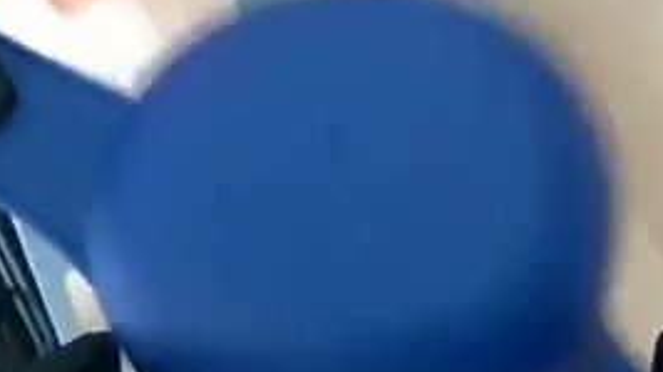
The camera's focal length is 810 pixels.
**Measure how much further back the point at (187, 26) is relative to the point at (386, 331). No need to be exact. Use a full sentence.**
Compared with the point at (386, 331), the point at (187, 26) is farther from the lens by 33 centimetres.

**I want the one farther from the camera, the point at (626, 16) or the point at (294, 350). Use a full sentence.**
Between the point at (626, 16) and the point at (294, 350), the one lying at greater depth is the point at (626, 16).

**What's farther from the viewpoint: the point at (500, 296) or the point at (1, 95)? Use a full sentence.**
Of the point at (500, 296) and the point at (1, 95), the camera is farther from the point at (1, 95).

**What depth would a depth sensor at the camera report for the point at (572, 11)? No need to be exact. Use a full sentence.**
The range from the camera to the point at (572, 11) is 30 centimetres.

